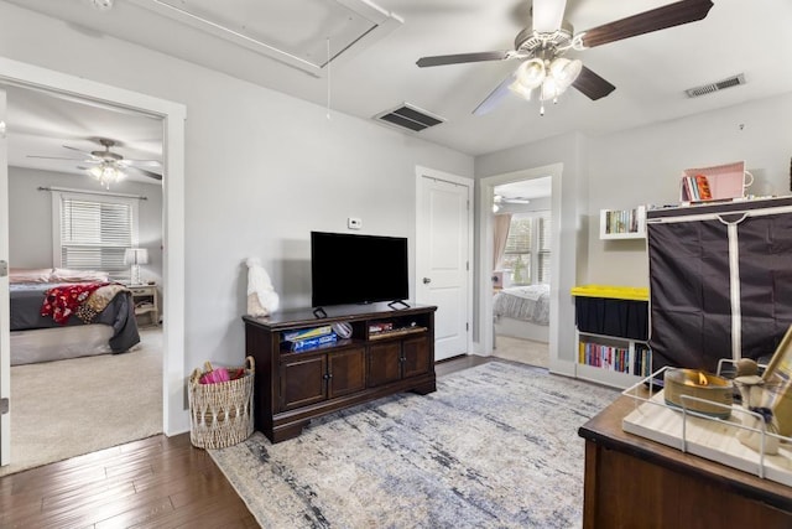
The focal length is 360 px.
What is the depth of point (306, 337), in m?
2.537
